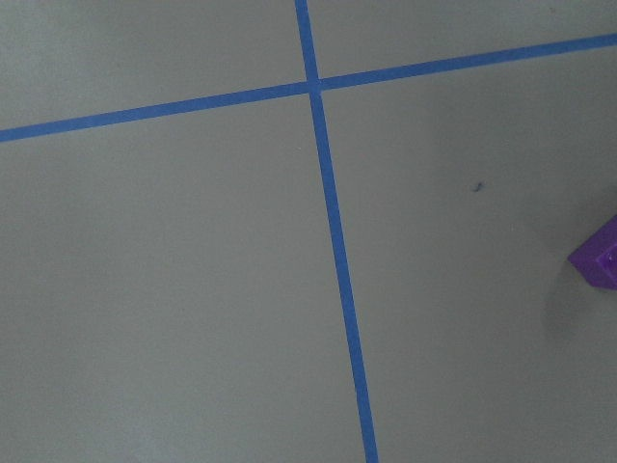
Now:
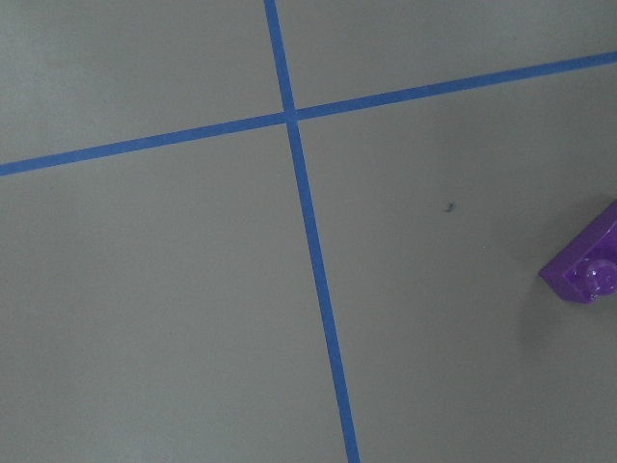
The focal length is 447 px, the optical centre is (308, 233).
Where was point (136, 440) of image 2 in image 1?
[145, 419]
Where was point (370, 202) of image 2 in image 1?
[395, 178]
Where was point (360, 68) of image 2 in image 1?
[388, 36]
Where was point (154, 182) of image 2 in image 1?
[169, 152]
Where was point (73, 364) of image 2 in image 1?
[81, 338]
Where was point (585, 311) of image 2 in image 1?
[615, 298]
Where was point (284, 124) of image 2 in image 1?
[307, 94]
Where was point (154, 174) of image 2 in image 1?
[169, 143]
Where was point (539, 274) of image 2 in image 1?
[568, 259]
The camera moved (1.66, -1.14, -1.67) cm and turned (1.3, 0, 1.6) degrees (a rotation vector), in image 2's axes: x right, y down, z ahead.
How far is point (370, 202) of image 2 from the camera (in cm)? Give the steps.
In image 1: (395, 178)
Lens distortion: small
Corrected for the turn = (395, 178) rotated by (-1.3, 0, -1.6) degrees = (393, 186)
Parallax in x = 393 - 370 = 23 px
Pixels from centre = 393 - 308 = 85 px
Depth = (focal length · move right - pixels from centre · move ahead) / parallax = (447 · 1.66 - 85 · (-1.67)) / 23 = (742.02 - (-141.95)) / 23 = 883.97 / 23 = 38.4 cm
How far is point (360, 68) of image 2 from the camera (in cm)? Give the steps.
In image 1: (388, 36)
Lens distortion: small
Corrected for the turn = (388, 36) rotated by (-1.3, 0, -1.6) degrees = (382, 46)
Parallax in x = 382 - 360 = 22 px
Pixels from centre = 382 - 308 = 74 px
Depth = (focal length · move right - pixels from centre · move ahead) / parallax = (447 · 1.66 - 74 · (-1.67)) / 22 = (742.02 - (-123.58)) / 22 = 865.6 / 22 = 39.3 cm
